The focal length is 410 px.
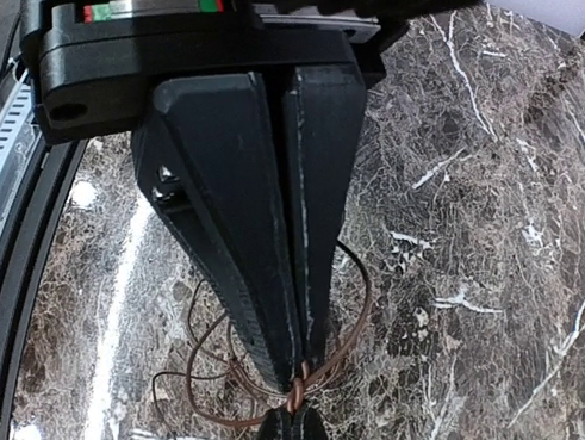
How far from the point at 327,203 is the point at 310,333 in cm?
3.2

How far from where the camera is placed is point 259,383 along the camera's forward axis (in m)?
0.296

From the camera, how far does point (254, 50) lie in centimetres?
8.0

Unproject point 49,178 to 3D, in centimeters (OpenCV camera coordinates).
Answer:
(-23.3, -4.0, 34.3)

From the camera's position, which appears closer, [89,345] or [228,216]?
[228,216]

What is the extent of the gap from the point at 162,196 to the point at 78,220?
0.265 m

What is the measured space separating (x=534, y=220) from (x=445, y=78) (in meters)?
0.196

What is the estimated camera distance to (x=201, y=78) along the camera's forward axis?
74 millimetres

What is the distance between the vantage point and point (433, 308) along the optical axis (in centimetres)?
33.3

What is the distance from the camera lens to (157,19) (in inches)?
2.84

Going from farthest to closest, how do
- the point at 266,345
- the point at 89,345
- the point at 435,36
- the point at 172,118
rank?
the point at 435,36 > the point at 89,345 > the point at 266,345 > the point at 172,118

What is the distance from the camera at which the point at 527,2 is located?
0.564 metres

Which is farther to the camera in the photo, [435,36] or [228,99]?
[435,36]

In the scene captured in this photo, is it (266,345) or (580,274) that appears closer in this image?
(266,345)

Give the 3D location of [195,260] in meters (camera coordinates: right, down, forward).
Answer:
(-0.028, 0.012, 0.117)

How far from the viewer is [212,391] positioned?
0.950 feet

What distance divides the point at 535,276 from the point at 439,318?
121mm

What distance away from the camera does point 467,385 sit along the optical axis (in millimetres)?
308

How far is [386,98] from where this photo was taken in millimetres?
421

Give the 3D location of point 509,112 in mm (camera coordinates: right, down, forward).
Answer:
(263, -130, 437)

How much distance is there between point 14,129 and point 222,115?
0.406m

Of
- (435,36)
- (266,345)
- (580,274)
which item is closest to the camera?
(266,345)

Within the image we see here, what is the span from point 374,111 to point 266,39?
350 mm
